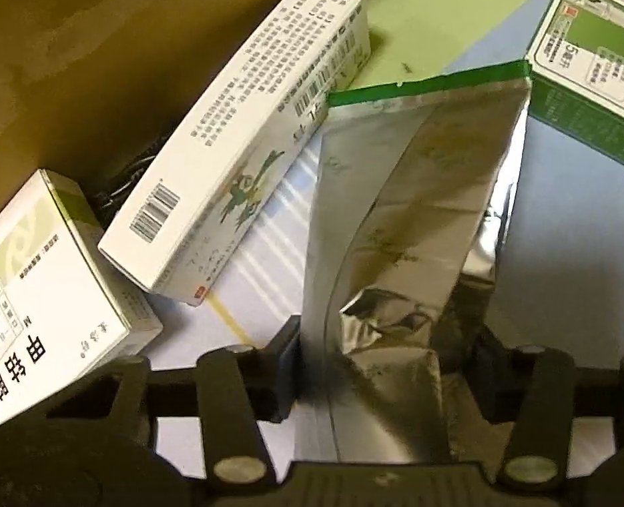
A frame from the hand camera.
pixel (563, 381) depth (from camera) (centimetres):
7.9
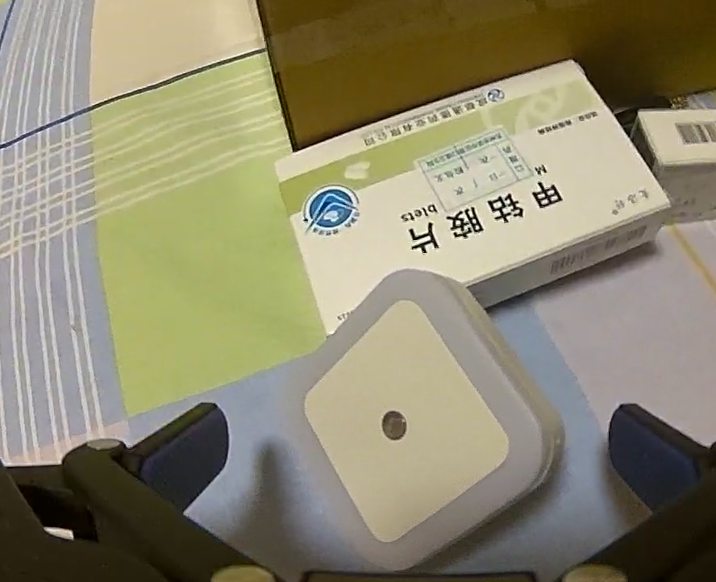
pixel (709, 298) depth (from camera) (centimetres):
18.4
